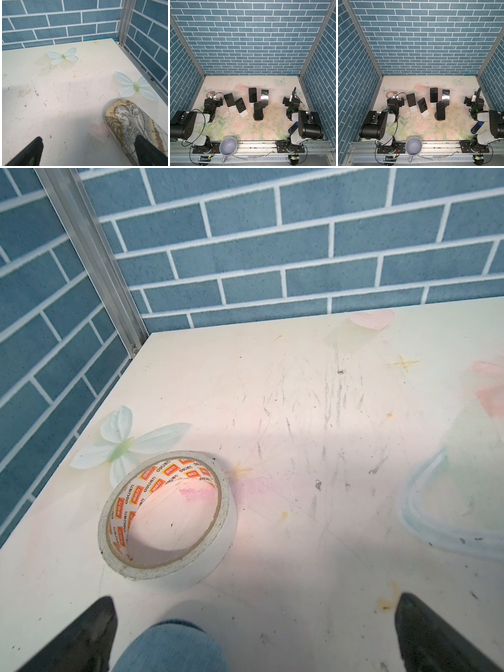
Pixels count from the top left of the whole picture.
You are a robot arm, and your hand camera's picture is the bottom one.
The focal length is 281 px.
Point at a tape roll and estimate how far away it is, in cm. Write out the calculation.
Position in the image: (210, 557)
Opposite edges: (146, 584), (194, 451)
Span in the image = √((194 − 146)² + (584 − 451)²) = 141 px
True span ≈ 9.1 cm
Distance from the camera = focal length × true span / span in the image = 281 × 9.1 / 141 = 18.1 cm
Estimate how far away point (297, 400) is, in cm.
27.9
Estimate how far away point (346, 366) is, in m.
0.301
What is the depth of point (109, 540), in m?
0.186
